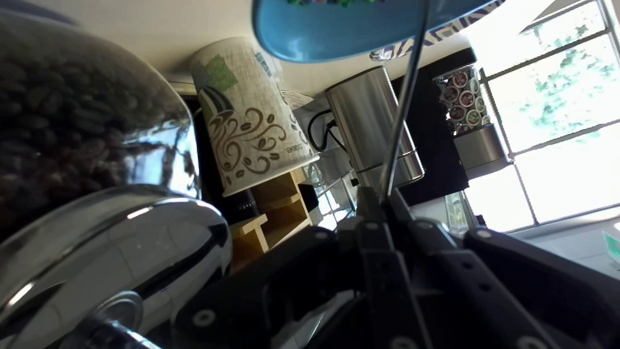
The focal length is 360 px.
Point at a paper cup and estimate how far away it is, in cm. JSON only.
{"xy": [257, 137], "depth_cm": 27.1}
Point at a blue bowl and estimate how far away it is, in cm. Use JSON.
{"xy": [317, 33], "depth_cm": 17.2}
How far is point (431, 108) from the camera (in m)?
0.891
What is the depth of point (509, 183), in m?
3.855
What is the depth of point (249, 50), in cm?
28.4
